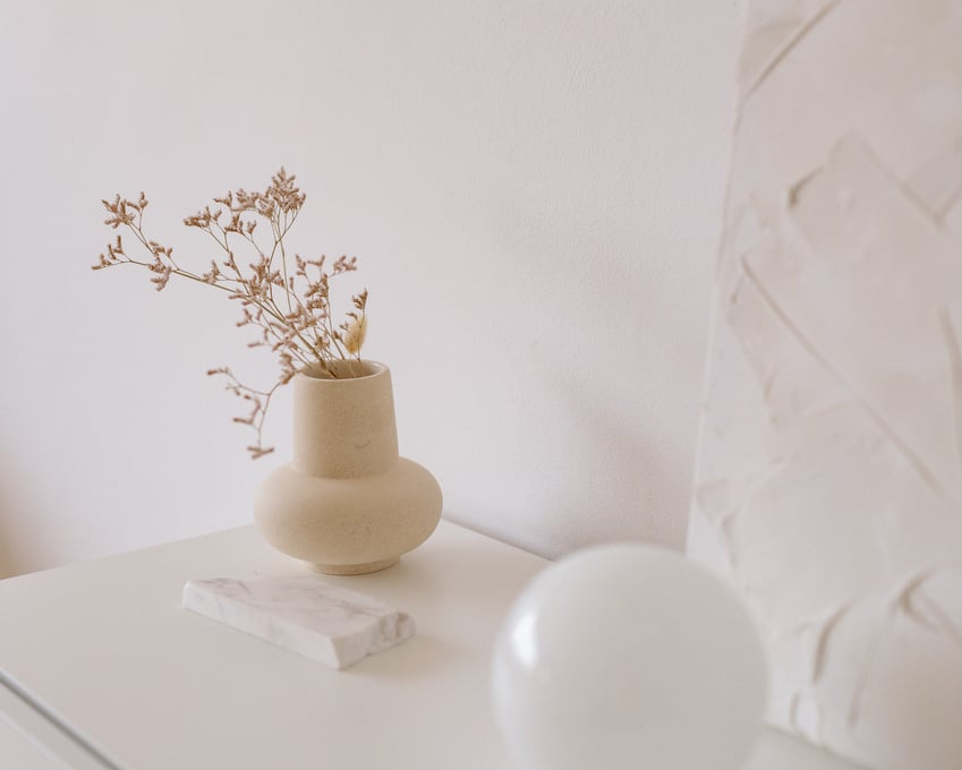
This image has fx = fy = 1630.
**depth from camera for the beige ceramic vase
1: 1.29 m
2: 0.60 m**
1

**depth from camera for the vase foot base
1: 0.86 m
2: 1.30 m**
2

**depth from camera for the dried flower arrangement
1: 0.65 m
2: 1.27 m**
2

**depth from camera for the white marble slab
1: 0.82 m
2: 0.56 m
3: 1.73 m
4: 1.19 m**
4

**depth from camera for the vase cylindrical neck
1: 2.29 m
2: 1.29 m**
2

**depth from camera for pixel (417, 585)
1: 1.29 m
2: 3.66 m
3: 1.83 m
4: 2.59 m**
1

